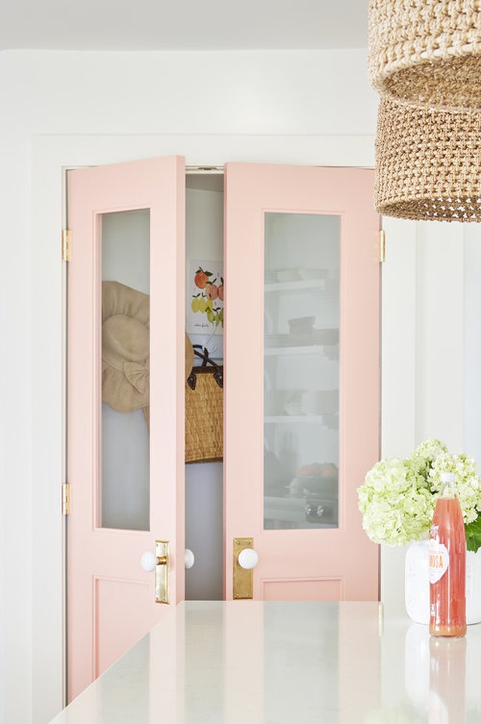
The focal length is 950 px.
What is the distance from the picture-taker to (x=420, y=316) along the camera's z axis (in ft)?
10.3

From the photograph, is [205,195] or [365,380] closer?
[365,380]

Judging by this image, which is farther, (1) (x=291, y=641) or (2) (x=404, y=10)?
(1) (x=291, y=641)

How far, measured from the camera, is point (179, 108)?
3.14 m

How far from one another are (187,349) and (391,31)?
2.81m

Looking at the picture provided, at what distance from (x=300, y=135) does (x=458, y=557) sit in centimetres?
166

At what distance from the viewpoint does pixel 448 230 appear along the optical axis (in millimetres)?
3133

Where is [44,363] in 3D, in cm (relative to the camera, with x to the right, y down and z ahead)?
(-65, 1, 316)

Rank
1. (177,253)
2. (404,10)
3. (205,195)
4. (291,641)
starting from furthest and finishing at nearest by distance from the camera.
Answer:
(205,195), (177,253), (291,641), (404,10)

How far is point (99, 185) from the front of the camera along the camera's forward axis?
312 cm

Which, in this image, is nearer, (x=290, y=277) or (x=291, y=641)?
(x=291, y=641)

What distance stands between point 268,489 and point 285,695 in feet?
4.69

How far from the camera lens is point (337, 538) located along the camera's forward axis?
3.11 metres

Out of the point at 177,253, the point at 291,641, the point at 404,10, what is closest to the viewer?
the point at 404,10

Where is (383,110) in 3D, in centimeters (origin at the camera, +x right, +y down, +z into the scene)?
(25, -44, 168)

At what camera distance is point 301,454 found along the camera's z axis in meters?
3.14

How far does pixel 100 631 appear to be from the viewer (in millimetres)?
3104

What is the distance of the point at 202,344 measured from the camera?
397cm

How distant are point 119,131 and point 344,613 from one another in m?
1.75

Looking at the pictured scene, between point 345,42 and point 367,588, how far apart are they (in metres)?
1.78

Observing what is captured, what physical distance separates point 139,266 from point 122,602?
1.09 meters

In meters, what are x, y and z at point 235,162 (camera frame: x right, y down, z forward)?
(-0.02, -0.65, 3.09)

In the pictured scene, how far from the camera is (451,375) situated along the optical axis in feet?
10.3
